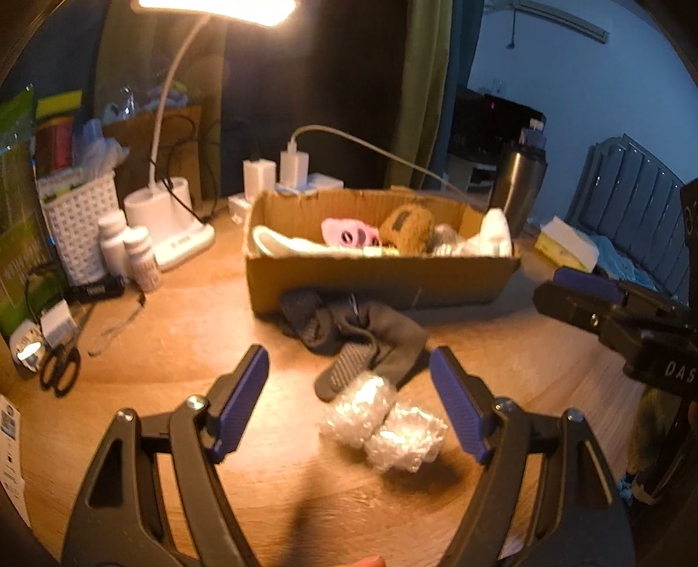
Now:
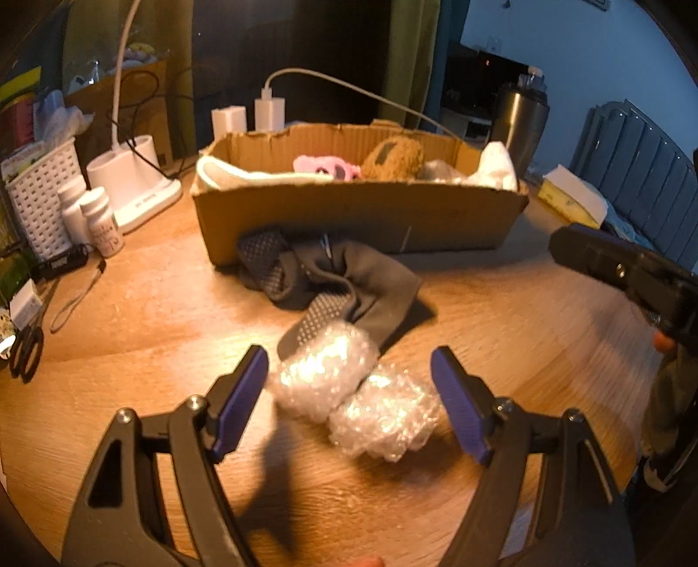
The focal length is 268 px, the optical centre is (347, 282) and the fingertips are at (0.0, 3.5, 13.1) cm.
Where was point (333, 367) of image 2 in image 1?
[364, 407]
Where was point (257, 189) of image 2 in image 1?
[303, 259]
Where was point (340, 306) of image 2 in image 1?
[365, 354]
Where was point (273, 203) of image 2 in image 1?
[314, 269]
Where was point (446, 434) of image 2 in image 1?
[452, 452]
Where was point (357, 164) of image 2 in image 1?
[376, 226]
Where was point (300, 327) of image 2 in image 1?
[333, 370]
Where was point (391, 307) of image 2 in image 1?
[404, 355]
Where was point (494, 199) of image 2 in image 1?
[490, 265]
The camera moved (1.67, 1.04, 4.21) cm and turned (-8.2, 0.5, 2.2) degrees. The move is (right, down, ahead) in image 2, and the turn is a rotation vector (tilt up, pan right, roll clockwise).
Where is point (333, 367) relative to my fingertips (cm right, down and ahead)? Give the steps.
In image 1: (364, 407)
Lens distortion: too large to triangulate
Estimated depth ≈ 10.6 cm
Right of the camera = (x − centre x) × depth ÷ focal length = (333 − 347) × 10.6 ÷ 268 = -0.6 cm
Down from the camera = (y − centre y) × depth ÷ focal length = (367 − 282) × 10.6 ÷ 268 = 3.4 cm
Offset = (right, down, depth) − fingertips = (-0.6, 3.4, 10.6) − (0.0, 3.5, 13.1) = (-0.6, -0.1, -2.5) cm
Is that point where the fingertips would close? yes
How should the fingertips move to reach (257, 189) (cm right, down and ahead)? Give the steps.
In image 1: (303, 259)
Lens distortion: too large to triangulate
Estimated depth ≈ 13.7 cm
Right of the camera ≈ -5.0 cm
Down from the camera ≈ -5.1 cm
Offset = (right, down, depth) − fingertips = (-5.0, -5.1, 13.7) − (0.0, 3.5, 13.1) = (-5.0, -8.6, 0.6) cm
Is that point where the fingertips would close? no
